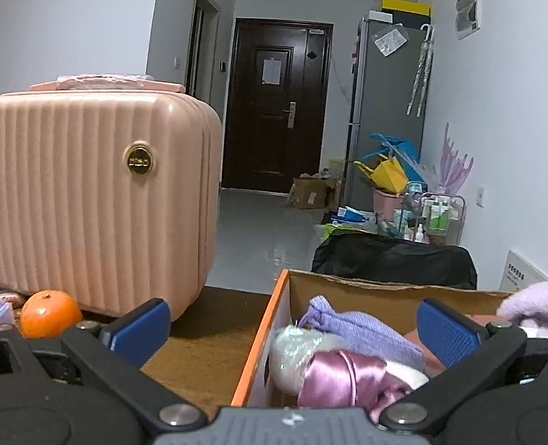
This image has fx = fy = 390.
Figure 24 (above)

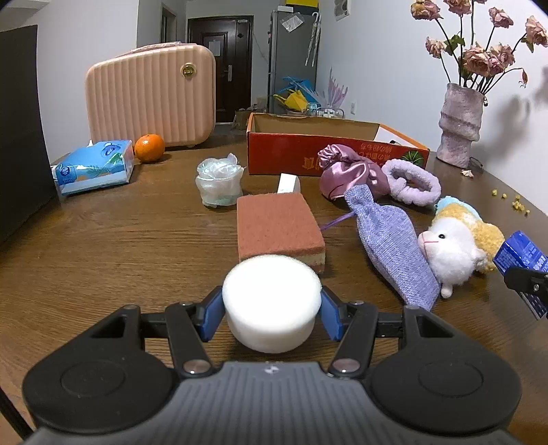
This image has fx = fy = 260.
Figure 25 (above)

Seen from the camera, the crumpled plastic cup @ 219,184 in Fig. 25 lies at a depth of 28.6 cm.
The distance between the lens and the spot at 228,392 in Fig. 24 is 30.7 cm.
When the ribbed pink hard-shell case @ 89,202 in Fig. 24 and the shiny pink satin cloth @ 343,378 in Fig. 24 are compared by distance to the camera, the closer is the shiny pink satin cloth.
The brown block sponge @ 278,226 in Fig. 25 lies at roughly 22.1 cm from the camera.
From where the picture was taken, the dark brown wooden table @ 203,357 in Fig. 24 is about 35.2 cm away.
